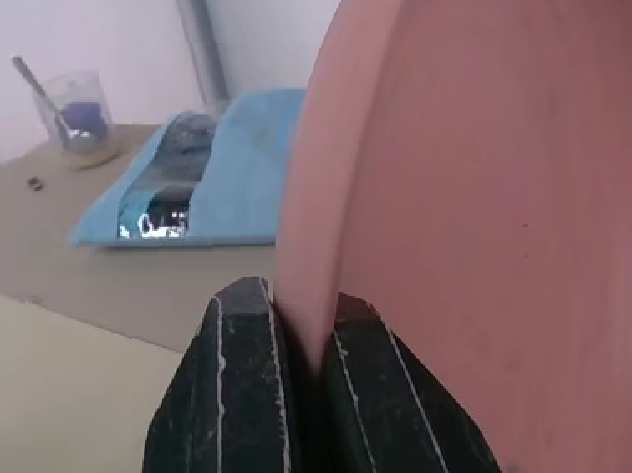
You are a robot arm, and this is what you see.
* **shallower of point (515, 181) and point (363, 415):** Point (363, 415)
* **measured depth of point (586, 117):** 18.5 centimetres
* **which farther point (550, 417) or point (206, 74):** Point (206, 74)
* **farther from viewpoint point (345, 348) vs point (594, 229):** Point (594, 229)
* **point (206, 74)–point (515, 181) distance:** 92.9 centimetres
